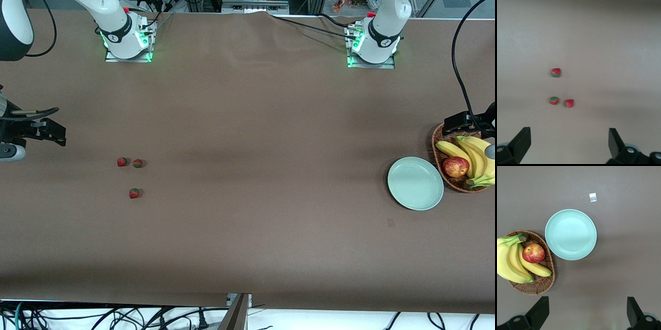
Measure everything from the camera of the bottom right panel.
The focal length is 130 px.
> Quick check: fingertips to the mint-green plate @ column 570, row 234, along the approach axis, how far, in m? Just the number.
0.372
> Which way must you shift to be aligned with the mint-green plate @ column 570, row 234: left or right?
left
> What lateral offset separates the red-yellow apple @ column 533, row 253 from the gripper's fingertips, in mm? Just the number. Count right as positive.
-221
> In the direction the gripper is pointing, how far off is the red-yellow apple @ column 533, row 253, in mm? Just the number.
321
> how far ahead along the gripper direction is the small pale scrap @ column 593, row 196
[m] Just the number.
0.351
